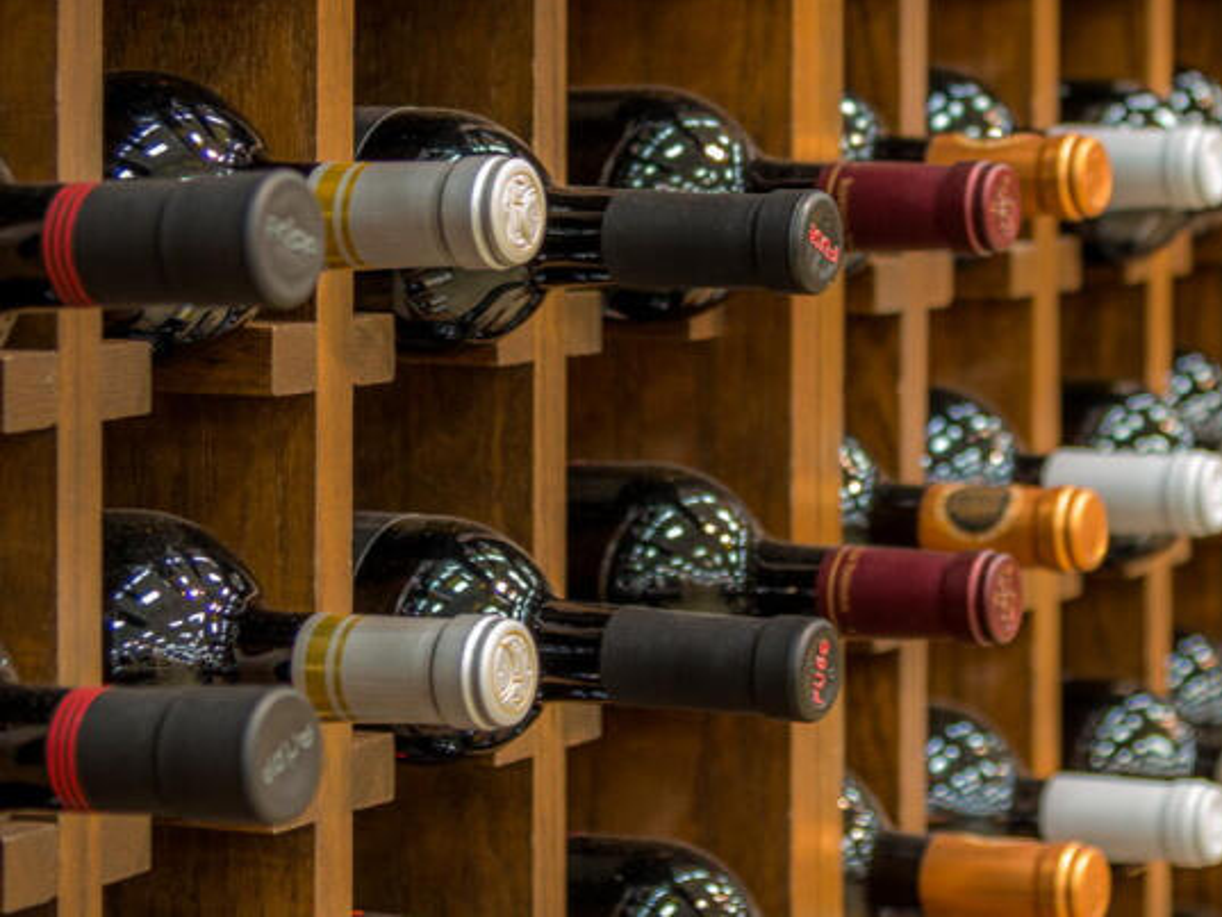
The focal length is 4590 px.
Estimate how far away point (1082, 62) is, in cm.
174.6
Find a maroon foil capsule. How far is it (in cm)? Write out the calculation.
Location: (922, 595)
Endpoints: (820, 585), (1025, 601)
Size in the image = √((1025 − 820)² + (601 − 585)²) = 206 px
Actual size ≈ 6.3 cm
Depth = focal length × actual size ÷ size in the image = 4590 × 6.3 ÷ 206 = 140.4 cm
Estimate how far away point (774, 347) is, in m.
1.476
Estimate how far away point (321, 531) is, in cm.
127.7
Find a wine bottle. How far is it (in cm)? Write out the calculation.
Location: (597, 240)
Endpoints: (360, 153), (843, 258)
Size in the image = √((843 − 360)² + (258 − 153)²) = 494 px
Actual size ≈ 14.2 cm
Depth = focal length × actual size ÷ size in the image = 4590 × 14.2 ÷ 494 = 131.9 cm
